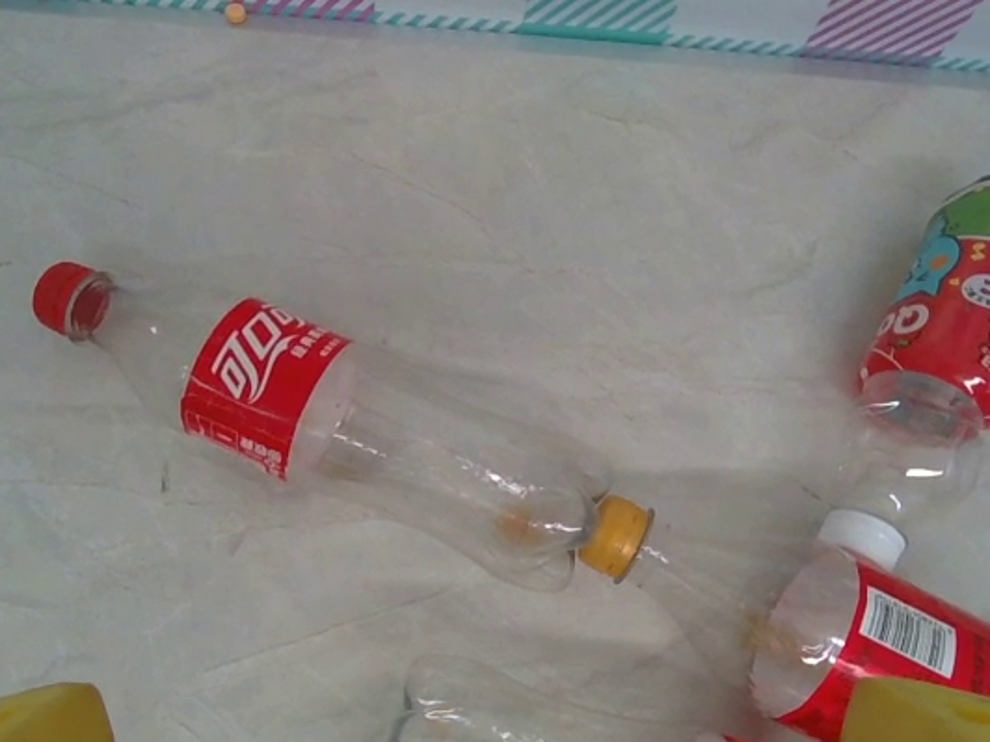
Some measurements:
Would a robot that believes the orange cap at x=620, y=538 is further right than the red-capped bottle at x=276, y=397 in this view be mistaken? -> No.
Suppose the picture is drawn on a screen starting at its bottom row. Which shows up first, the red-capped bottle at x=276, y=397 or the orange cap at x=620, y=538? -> The orange cap.
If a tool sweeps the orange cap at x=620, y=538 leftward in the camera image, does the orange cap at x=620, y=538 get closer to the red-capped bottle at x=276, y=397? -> Yes.
